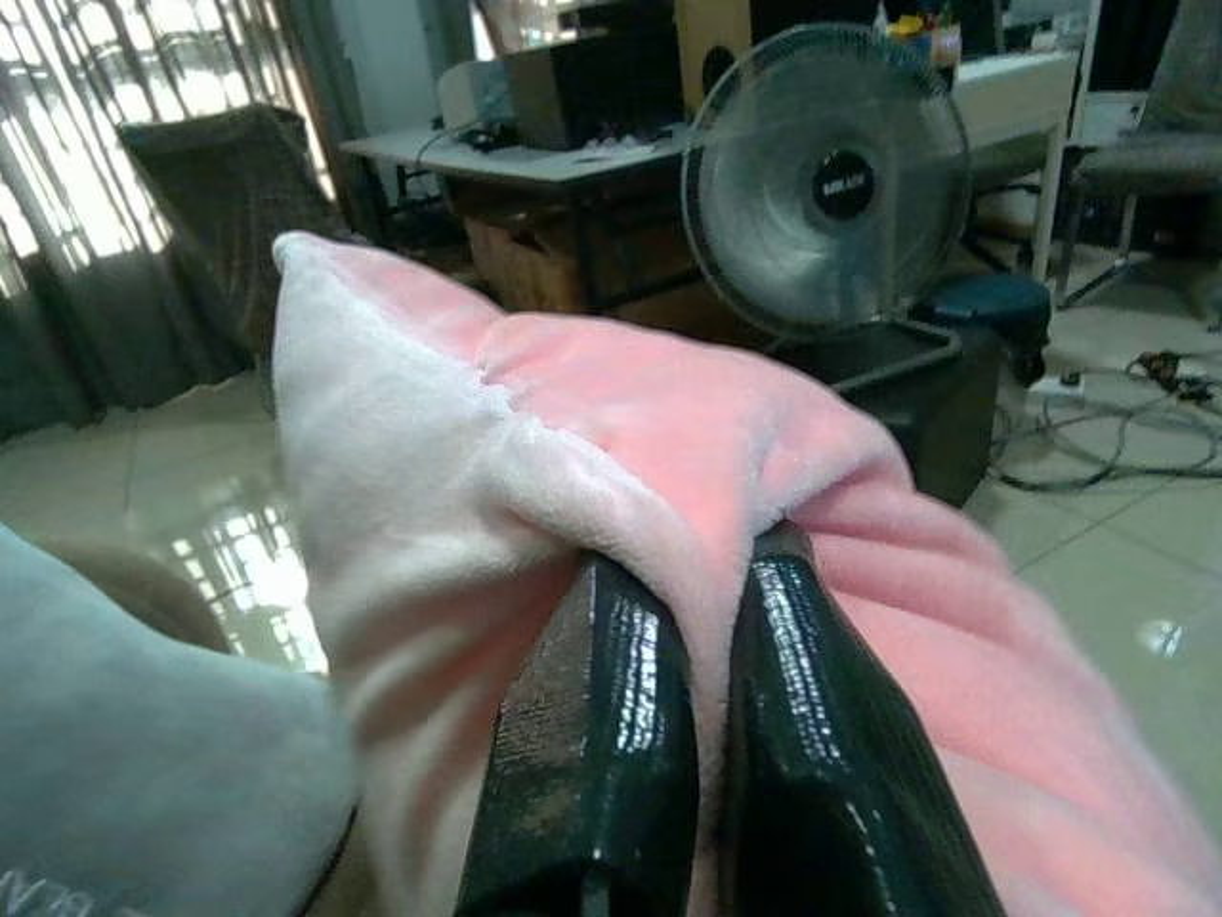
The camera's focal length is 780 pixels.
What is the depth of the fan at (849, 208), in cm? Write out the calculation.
Real size ≈ 40.9 cm
Edge pixels: (684, 208), (967, 208)
Size in the image = 967 - 684 = 283 px
Distance = focal length × real size / size in the image = 780 × 40.9 / 283 = 112.7 cm
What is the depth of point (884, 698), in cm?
6.6
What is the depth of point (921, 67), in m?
1.064
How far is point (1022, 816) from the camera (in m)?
0.084
